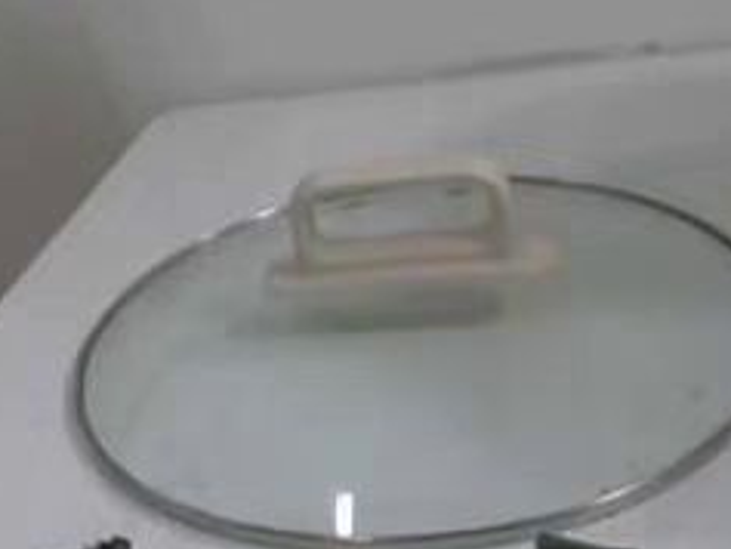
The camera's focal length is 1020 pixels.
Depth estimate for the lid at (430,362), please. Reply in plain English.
The depth at the lid at (430,362) is 39.5 cm.
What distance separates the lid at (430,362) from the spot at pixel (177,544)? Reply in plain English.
Going straight from the lid at (430,362) to the spot at pixel (177,544) covers 12.6 cm.
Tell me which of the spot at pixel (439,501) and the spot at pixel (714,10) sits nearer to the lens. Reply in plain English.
Comparing the spot at pixel (439,501) with the spot at pixel (714,10), the nearer to the camera is the spot at pixel (439,501).
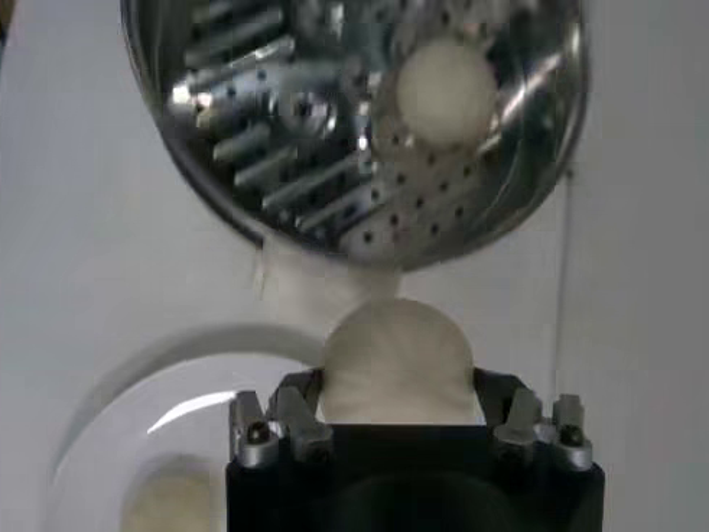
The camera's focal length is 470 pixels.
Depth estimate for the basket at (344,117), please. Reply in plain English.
The depth at the basket at (344,117) is 35.0 cm.
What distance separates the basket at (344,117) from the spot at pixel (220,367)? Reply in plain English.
Going straight from the basket at (344,117) to the spot at pixel (220,367) covers 24.8 cm.
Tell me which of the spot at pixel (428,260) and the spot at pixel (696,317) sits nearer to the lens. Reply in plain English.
Comparing the spot at pixel (428,260) with the spot at pixel (696,317), the nearer to the camera is the spot at pixel (428,260).
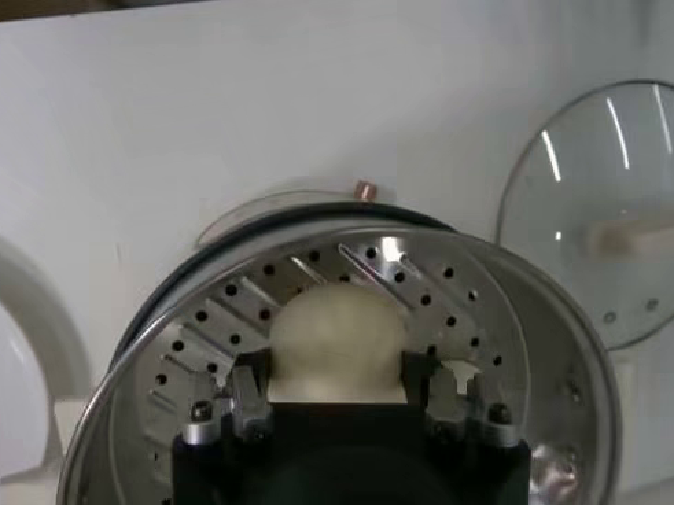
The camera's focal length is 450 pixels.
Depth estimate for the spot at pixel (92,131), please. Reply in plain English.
The depth at the spot at pixel (92,131) is 35.0 cm.
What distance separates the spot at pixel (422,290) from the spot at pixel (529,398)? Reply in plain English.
Going straight from the spot at pixel (422,290) to the spot at pixel (529,398) covers 11.2 cm.
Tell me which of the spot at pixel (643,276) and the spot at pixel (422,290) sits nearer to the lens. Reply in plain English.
Comparing the spot at pixel (643,276) with the spot at pixel (422,290), the nearer to the camera is the spot at pixel (422,290).
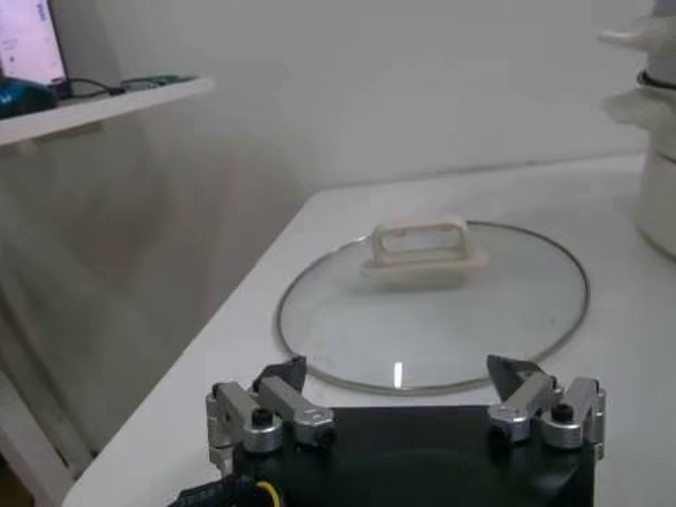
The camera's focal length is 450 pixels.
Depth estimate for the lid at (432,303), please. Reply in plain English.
The depth at the lid at (432,303) is 39.5 cm.
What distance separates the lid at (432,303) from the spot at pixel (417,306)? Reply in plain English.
Going straight from the lid at (432,303) to the spot at pixel (417,306) covers 1.4 cm.
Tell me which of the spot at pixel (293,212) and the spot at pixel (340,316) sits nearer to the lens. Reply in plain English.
Comparing the spot at pixel (293,212) with the spot at pixel (340,316), the nearer to the camera is the spot at pixel (340,316).
